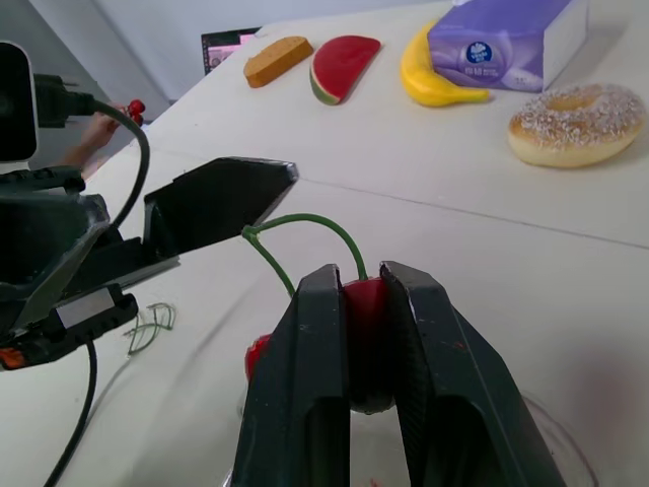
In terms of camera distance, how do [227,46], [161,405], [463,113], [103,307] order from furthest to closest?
[227,46]
[463,113]
[161,405]
[103,307]

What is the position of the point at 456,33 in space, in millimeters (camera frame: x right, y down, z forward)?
(130, -208, 386)

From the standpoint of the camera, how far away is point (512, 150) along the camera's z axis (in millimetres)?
333

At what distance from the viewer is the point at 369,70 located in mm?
520

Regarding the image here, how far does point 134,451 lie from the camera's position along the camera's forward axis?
284 mm

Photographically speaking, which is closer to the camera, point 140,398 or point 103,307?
point 103,307

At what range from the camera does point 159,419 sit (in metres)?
0.294

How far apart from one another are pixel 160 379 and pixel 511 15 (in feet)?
1.429

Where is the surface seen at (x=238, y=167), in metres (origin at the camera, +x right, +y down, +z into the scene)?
(-0.030, -0.027, 0.138)

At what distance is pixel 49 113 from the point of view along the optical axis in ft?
0.549

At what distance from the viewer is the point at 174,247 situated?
0.162 meters

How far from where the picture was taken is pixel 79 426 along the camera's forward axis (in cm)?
31.5

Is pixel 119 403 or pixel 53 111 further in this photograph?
pixel 119 403

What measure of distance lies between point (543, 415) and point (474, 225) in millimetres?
142

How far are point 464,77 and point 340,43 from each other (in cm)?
20.4

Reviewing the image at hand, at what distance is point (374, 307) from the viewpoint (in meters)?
0.085

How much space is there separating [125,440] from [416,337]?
0.306m

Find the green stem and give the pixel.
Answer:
(312, 217)
